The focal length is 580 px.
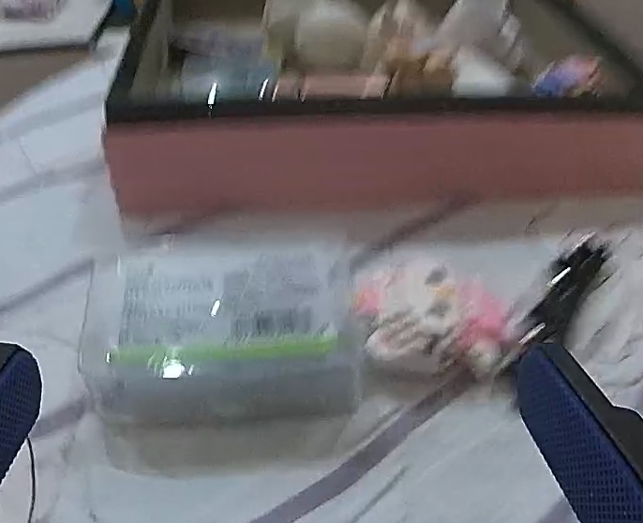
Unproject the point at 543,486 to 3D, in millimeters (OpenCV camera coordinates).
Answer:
(70, 73, 164)

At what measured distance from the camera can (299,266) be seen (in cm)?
18.7

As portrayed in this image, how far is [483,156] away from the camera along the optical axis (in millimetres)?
247

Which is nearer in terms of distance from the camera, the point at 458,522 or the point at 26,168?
the point at 458,522

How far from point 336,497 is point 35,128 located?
0.822 feet

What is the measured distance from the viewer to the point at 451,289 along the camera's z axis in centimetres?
19.6

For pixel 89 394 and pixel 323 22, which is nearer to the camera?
pixel 89 394

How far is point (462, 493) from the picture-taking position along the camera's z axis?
0.164 metres

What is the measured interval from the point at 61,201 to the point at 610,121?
25.9cm

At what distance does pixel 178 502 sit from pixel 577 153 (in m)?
0.223

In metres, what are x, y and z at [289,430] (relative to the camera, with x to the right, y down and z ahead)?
(-0.009, 0.054, 0.177)

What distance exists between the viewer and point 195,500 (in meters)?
0.158

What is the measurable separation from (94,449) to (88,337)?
0.120ft

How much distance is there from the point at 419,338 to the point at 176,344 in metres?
0.075

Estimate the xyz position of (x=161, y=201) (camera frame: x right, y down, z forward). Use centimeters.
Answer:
(-6.9, -2.6, 24.3)

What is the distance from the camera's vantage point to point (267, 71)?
1.020ft

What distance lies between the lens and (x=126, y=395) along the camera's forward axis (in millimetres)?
164

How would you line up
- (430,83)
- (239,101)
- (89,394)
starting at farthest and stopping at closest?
(430,83) → (239,101) → (89,394)

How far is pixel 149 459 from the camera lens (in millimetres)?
165

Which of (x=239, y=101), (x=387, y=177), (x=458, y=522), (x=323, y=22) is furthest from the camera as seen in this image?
(x=323, y=22)

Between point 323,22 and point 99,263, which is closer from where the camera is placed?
point 99,263

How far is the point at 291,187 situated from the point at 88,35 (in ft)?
3.147

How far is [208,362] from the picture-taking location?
163mm
